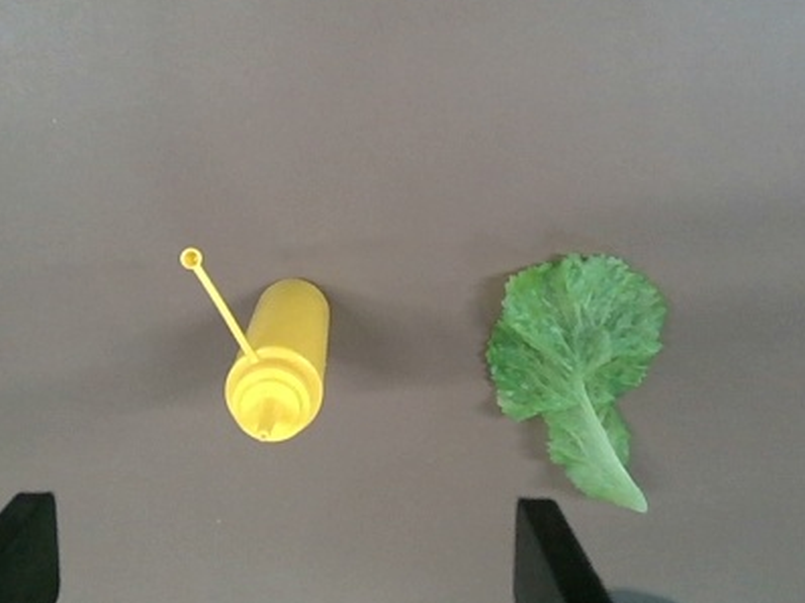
(1) Which vertical rule-of-thirds line is the bottle located at (278, 363) nearer to: right or left? Return JSON.
Solution: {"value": "left"}
(2) From the camera's view, to catch the bottle located at (278, 363) before it topples sideways into the lettuce leaf, put the support on its right or left side? Return JSON.
Solution: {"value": "right"}
(3) To put the lettuce leaf at the image centre by turning the camera, should the camera turn left or right? Return JSON.
Solution: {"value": "right"}
